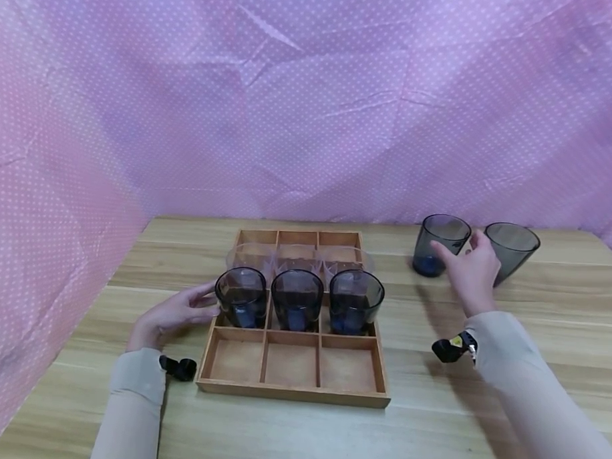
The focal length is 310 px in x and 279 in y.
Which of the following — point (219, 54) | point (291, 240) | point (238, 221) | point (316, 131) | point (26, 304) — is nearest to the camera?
point (26, 304)

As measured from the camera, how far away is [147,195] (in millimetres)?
699

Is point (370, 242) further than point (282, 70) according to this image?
Yes

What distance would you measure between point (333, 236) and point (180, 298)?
334 millimetres

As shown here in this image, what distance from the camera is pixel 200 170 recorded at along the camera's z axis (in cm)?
64.3

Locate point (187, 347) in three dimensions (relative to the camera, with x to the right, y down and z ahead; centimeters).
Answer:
(-19.1, 21.4, 48.4)

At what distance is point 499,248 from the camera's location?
1.807 ft

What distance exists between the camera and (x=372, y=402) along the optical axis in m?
0.41

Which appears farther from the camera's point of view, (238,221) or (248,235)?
(238,221)

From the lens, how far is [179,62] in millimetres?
474

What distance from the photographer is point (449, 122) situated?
0.52 m

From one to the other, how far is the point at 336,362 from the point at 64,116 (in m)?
0.65

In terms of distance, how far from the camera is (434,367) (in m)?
0.49

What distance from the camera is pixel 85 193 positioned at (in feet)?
1.71

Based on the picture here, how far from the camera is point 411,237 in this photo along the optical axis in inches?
28.37

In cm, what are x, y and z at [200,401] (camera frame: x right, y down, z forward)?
(-15.3, 27.7, 43.5)

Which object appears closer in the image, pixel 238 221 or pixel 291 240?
pixel 291 240

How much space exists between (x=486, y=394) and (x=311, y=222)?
46.2cm

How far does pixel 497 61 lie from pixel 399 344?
18.63 inches

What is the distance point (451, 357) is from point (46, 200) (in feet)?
2.09

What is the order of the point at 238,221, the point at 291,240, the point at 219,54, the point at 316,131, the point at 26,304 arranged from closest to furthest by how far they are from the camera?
the point at 26,304
the point at 219,54
the point at 316,131
the point at 291,240
the point at 238,221

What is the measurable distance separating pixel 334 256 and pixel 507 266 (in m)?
0.28

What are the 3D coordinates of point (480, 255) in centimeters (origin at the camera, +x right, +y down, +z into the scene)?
(24.4, 4.0, 47.0)
